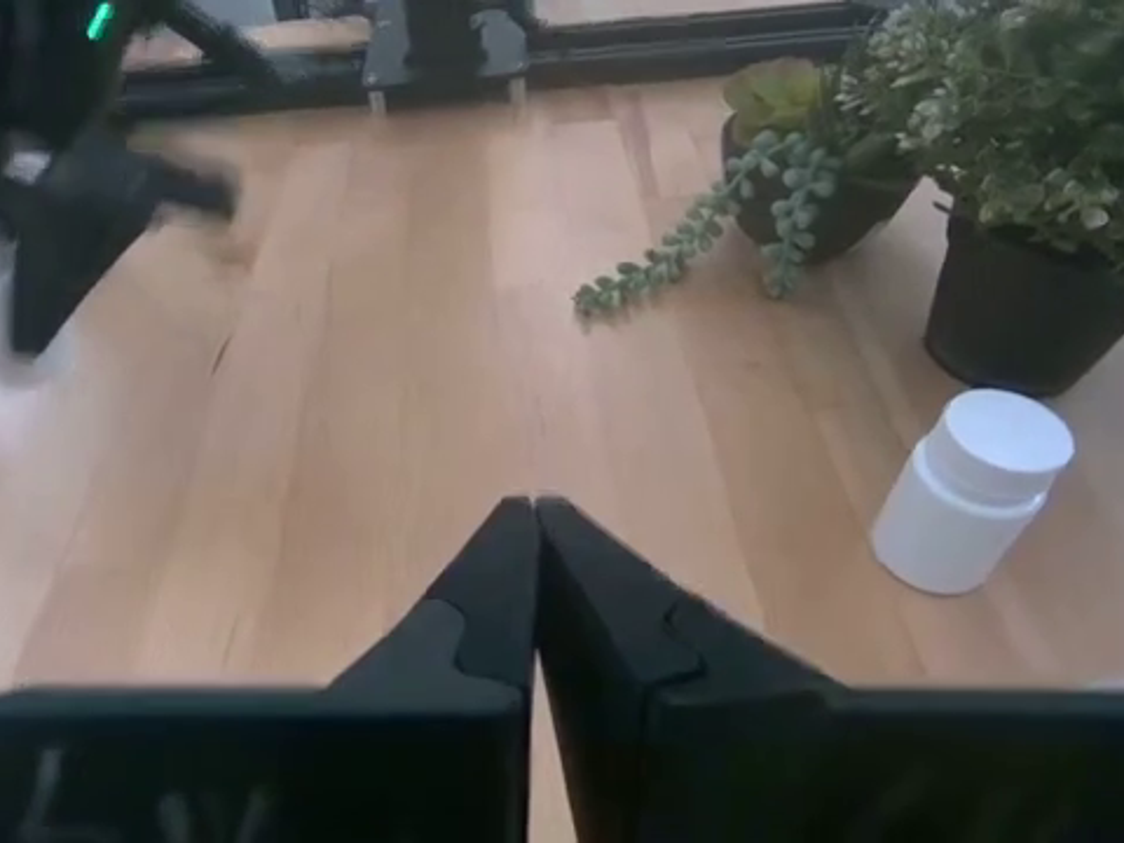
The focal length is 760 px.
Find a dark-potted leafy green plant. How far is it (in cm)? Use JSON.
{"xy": [816, 186], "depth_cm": 35.3}
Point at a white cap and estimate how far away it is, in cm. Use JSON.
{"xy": [996, 441], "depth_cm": 23.7}
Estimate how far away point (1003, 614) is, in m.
0.27
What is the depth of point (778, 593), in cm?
28.4
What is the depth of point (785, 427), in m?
0.34
